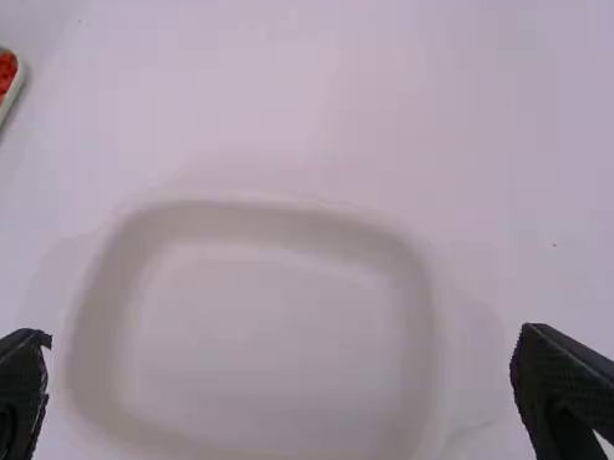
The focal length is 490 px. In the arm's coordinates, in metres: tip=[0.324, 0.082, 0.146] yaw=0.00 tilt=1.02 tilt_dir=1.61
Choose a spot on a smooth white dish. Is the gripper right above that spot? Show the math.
Smooth white dish: at (253, 211)
Where the gripper would land: (304, 433)
Error right in the image: about -0.026 m
Error up in the image: about 0.114 m
Image right, in the arm's axes = (cos(yaw), sin(yaw)) = (cos(0.00), sin(0.00)) = (1.000, 0.000)
Image up, in the arm's axes = (-sin(yaw), cos(yaw)) = (0.000, 1.000)
Move = error right * image right + error up * image up = -0.026 * (1.000, 0.000) + 0.114 * (0.000, 1.000) = (-0.026, 0.114) m
Target = tip + move = (0.324, 0.082) + (-0.026, 0.114) = (0.298, 0.196) m
Distance to move = sqrt((-0.026)^2 + 0.114^2) = 0.117 m
Lined up (within 0.02 m)? 0.117 >= 0.02, so no
